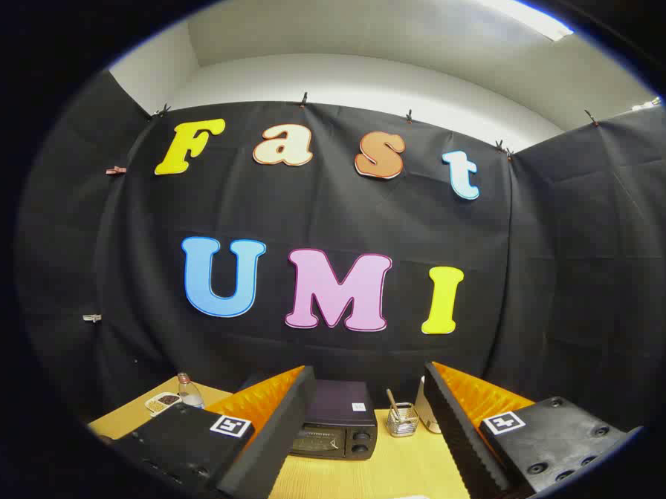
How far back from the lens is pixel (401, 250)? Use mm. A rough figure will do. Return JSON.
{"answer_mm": 790}
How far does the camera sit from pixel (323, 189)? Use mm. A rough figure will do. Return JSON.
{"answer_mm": 806}
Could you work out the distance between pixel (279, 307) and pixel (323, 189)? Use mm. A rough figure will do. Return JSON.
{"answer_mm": 476}
